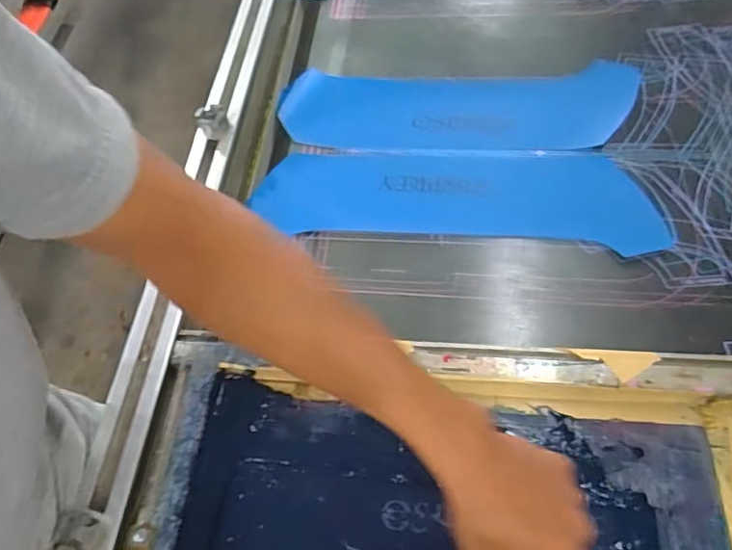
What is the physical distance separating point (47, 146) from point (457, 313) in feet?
1.469

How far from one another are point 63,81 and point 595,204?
0.570 m

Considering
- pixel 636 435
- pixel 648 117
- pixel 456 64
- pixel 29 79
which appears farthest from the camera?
pixel 456 64

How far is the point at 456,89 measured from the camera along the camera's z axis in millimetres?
759

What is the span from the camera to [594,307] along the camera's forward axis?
0.587 metres

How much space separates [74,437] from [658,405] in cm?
55.4

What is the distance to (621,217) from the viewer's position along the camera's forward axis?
2.087ft

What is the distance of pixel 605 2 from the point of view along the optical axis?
2.713 feet

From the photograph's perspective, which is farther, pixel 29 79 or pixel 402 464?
pixel 402 464

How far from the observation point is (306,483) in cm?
52.4

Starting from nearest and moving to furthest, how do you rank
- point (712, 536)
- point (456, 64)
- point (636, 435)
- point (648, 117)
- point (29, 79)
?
point (29, 79), point (712, 536), point (636, 435), point (648, 117), point (456, 64)

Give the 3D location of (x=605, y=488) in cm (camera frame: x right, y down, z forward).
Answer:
(21.5, 19.2, 49.5)

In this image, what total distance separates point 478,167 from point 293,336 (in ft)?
1.417

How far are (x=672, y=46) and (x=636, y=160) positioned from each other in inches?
8.64

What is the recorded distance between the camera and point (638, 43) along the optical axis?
764 mm

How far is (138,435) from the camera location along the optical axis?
539 millimetres

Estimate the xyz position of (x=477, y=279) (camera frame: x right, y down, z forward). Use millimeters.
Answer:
(125, 5, 619)

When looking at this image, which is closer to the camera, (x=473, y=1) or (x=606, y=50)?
(x=606, y=50)

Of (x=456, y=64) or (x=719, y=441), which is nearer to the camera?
(x=719, y=441)

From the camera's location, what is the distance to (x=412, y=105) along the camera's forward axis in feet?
2.456

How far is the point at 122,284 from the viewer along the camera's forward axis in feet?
4.758

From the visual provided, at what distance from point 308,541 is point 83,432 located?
23.8cm

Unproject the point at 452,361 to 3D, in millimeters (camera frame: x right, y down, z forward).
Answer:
(86, 86, 546)
